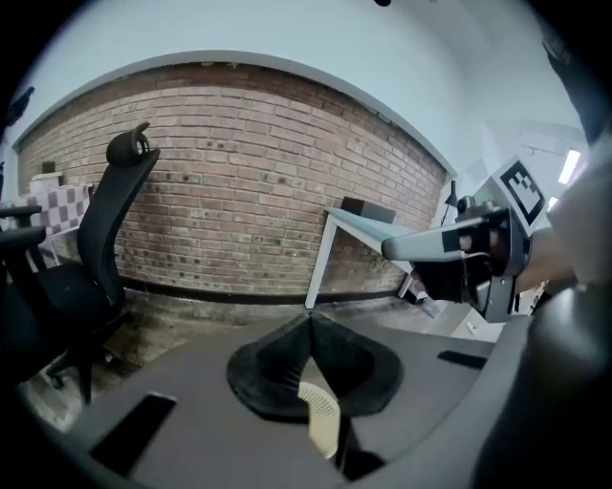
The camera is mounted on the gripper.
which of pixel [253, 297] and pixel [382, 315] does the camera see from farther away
Pixel [382, 315].
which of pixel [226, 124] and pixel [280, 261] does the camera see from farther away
Pixel [280, 261].
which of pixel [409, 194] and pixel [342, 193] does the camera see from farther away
Pixel [409, 194].
